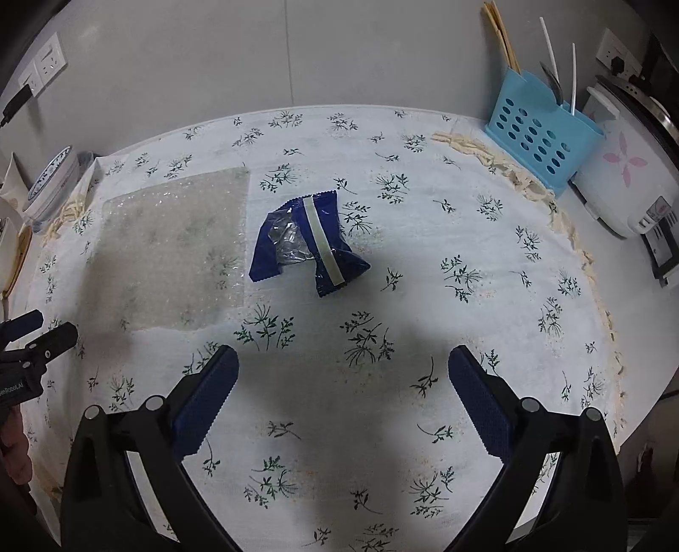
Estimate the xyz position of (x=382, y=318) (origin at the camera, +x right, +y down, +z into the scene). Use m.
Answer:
(0.029, 0.032, 0.201)

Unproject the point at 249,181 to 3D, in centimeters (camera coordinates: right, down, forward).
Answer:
(-10.7, -10.6, 26.2)

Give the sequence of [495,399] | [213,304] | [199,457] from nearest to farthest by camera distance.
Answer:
[495,399]
[199,457]
[213,304]

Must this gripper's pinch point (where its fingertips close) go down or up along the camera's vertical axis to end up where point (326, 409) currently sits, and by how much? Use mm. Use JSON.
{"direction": "down", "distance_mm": 58}

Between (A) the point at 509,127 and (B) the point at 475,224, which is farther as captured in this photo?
(A) the point at 509,127

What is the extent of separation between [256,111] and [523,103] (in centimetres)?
39.0

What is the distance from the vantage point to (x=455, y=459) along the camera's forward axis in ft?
0.495

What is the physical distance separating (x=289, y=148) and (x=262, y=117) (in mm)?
100

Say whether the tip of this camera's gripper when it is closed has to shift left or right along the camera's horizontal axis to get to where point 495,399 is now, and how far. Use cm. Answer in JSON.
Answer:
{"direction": "right", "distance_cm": 4.8}

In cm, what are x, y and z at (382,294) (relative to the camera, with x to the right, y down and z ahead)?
(3.0, 1.4, 20.9)

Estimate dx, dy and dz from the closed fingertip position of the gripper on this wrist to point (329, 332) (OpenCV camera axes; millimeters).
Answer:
(-14, 6, 65)

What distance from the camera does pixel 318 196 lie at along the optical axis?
231 mm

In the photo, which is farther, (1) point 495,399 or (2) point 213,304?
(2) point 213,304

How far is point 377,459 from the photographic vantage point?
0.153 metres

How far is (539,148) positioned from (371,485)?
424mm

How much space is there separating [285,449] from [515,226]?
1.017ft

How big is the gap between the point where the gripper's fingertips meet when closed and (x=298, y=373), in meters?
0.070

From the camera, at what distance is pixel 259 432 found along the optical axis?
15.8 centimetres

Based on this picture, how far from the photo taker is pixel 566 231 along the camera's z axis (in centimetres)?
24.7

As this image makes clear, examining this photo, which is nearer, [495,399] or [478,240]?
[495,399]

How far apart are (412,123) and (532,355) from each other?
1.094 feet

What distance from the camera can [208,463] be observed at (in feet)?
0.465

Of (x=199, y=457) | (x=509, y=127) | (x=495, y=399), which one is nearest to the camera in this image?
(x=495, y=399)

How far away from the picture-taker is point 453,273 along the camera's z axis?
22.1cm

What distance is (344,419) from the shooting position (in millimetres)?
166

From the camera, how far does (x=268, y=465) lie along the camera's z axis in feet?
0.483

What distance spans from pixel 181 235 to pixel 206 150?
14.5cm
